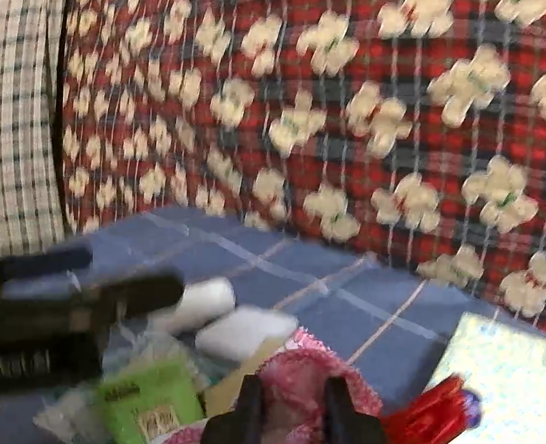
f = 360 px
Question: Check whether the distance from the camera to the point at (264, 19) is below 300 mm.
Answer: No.

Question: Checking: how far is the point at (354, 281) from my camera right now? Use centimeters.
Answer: Somewhere near 37.8 cm.

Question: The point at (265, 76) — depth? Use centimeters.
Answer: Somewhere near 42.5 cm.

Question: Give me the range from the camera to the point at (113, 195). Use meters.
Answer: I'd say 0.799 m.

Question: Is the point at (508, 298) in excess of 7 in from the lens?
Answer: Yes.

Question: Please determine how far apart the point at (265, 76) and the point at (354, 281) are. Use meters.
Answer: I get 0.269 m.

